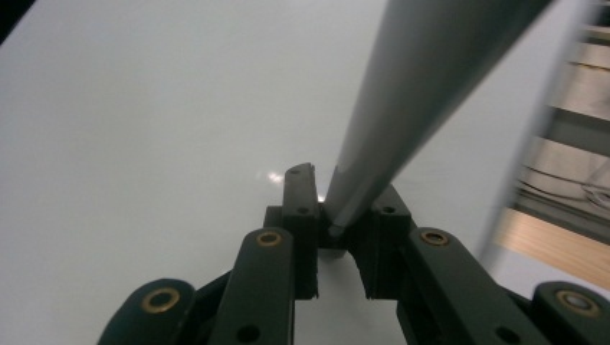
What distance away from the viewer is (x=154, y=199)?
0.154 meters

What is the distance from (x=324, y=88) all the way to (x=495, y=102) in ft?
0.235

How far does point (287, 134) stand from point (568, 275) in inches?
11.02

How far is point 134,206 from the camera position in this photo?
15.7cm

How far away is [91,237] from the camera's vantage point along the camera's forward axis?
159mm

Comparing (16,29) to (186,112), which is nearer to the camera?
(186,112)

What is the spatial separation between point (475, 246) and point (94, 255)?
0.172 m

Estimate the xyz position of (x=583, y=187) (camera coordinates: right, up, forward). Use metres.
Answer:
(1.356, -0.075, 1.509)

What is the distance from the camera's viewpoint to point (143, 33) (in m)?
0.204

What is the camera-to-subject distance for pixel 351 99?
0.453 feet

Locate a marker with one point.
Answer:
[402,92]

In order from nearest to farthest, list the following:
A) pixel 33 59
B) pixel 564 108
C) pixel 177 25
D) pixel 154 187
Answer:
pixel 154 187 → pixel 177 25 → pixel 33 59 → pixel 564 108

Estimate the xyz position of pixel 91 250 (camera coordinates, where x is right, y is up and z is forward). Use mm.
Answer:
(-107, -40, 156)

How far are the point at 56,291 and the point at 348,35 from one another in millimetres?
192

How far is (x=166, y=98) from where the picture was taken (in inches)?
6.94

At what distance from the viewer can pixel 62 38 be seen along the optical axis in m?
0.236

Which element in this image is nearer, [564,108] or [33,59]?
[33,59]

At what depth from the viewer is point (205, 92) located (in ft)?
0.551
